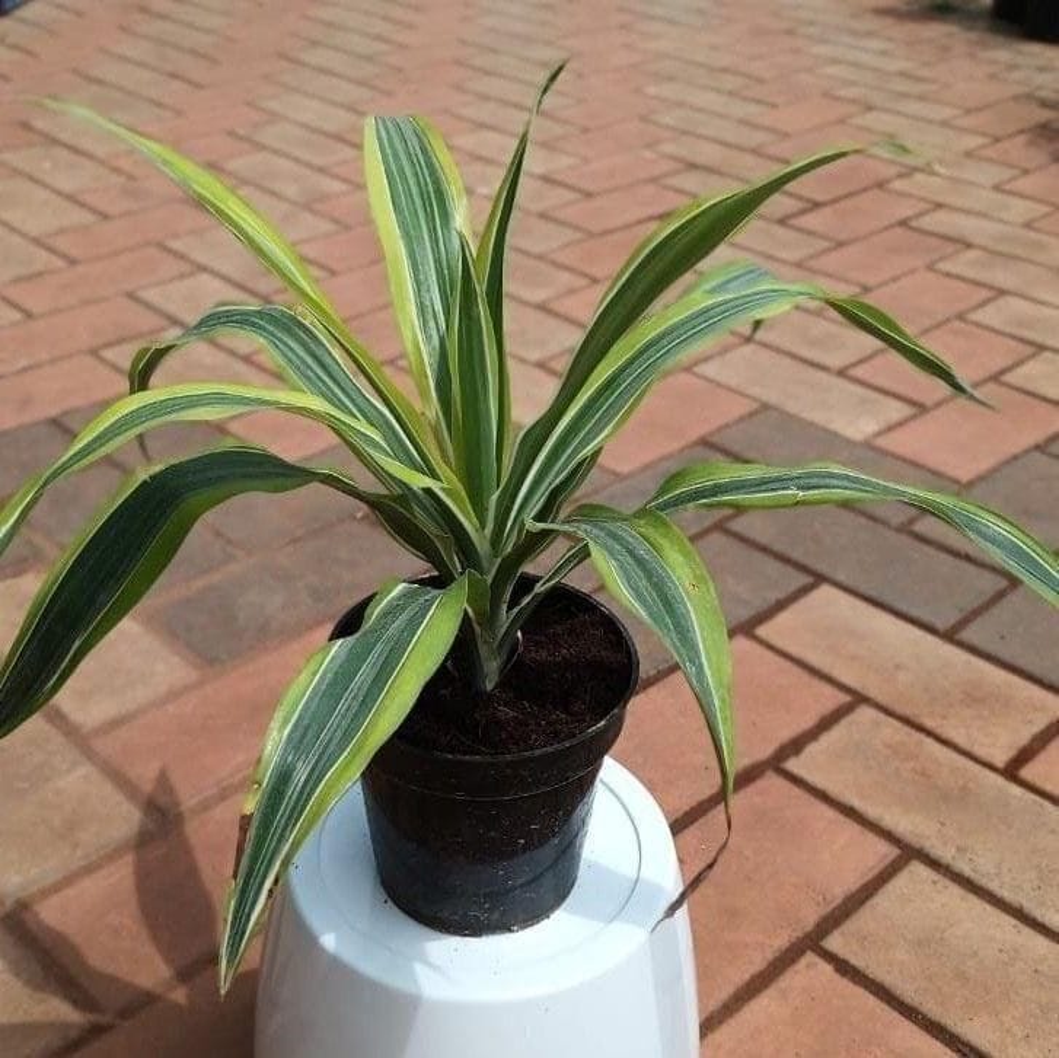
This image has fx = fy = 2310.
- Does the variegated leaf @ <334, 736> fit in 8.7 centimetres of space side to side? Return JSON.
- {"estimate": true}
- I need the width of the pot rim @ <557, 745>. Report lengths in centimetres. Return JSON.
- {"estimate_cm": 11.0}
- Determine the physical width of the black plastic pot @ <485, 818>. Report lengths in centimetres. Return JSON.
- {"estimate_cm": 14.9}
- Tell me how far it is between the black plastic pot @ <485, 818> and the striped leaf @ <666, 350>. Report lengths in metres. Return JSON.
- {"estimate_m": 0.218}
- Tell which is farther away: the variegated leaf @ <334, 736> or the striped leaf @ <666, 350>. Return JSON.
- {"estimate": "striped leaf"}
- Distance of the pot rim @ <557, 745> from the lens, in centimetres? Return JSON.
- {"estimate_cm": 98.1}
